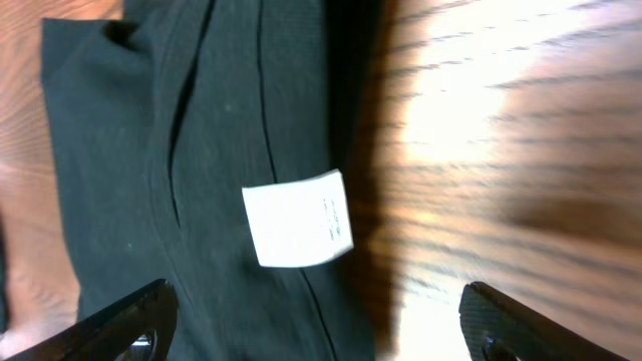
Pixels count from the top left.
Range to the black cloth at pixel (188,95) in mm?

123

Determine the left-right offset of the black cloth at pixel (188,95) from the fingertips. Report lengths in mm. Count right as positive.

-49

How far up or down in the gripper frame must the TCP shift to be aligned with the black cloth at pixel (188,95) in mm? Positive means up.

+49

